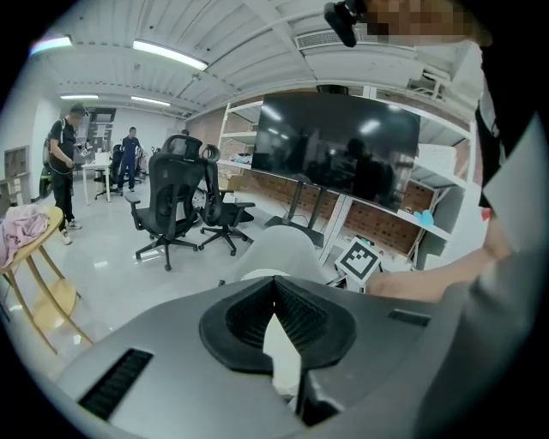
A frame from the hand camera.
Point x=270, y=251 — depth? A rough figure will do. Answer in a sentence.
Answer:
Point x=270, y=251 is at a depth of 584 millimetres.
I need to know if point x=251, y=188 is closer than 1000 millimetres to the camera. Answer yes or no.
Answer:
no
what depth is point x=365, y=128 at
A rough figure will do. Answer in a sentence.
Answer:
Seen from the camera, point x=365, y=128 lies at a depth of 639 millimetres.
What is the depth value of point x=201, y=221? A rough figure will do. Answer in a sentence.
Answer:
Point x=201, y=221 sits 1901 millimetres from the camera.
What is the direct line distance between point x=369, y=146 and point x=201, y=221? A rough figure will do. Answer in a sentence.
Answer:
The distance of point x=369, y=146 from point x=201, y=221 is about 2215 millimetres.
Kindly provide the distance between point x=271, y=254 and point x=270, y=251. A rough figure will do. Answer in a sentence.
Answer:
The real-world distance between point x=271, y=254 and point x=270, y=251 is approximately 14 millimetres.
Which is more close to camera, point x=304, y=176 or point x=271, y=254? Answer in a sentence.
Answer:
In this photo, of point x=304, y=176 and point x=271, y=254, the one closer to the camera is point x=271, y=254.
